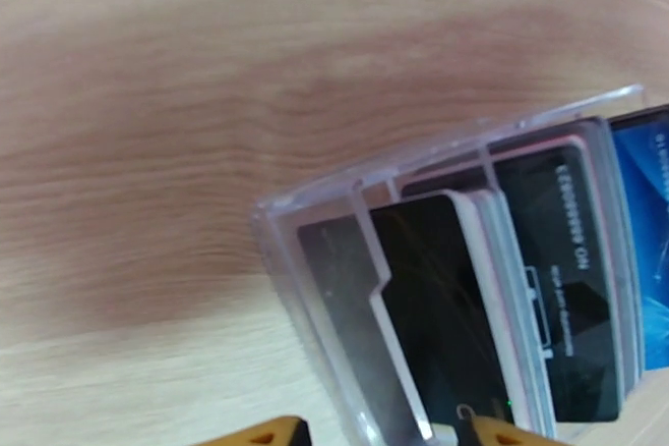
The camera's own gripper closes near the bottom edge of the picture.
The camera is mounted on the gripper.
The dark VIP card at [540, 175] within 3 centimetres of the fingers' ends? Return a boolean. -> False
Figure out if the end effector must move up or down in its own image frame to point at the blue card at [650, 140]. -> Up
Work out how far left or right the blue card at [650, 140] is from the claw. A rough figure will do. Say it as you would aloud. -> Right eight centimetres
